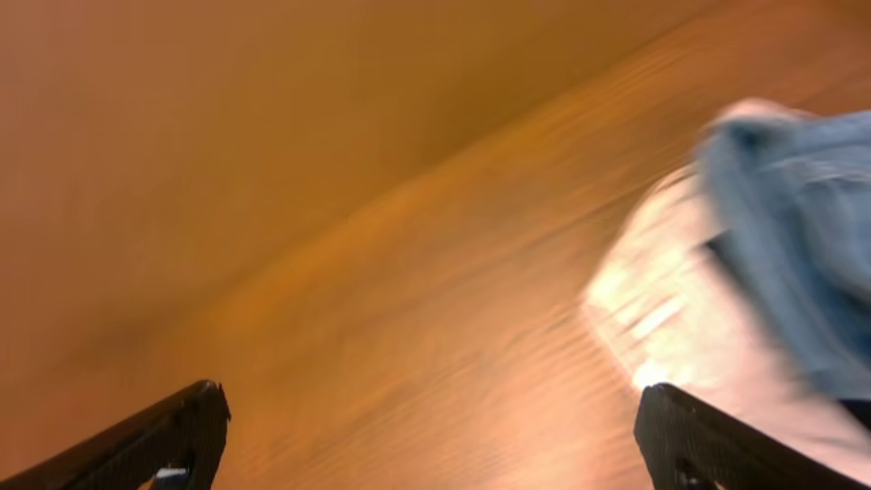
the off-white garment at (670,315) side relative to gripper (left/right) ... right
tool tip to the off-white garment along axis (mm) ... 242
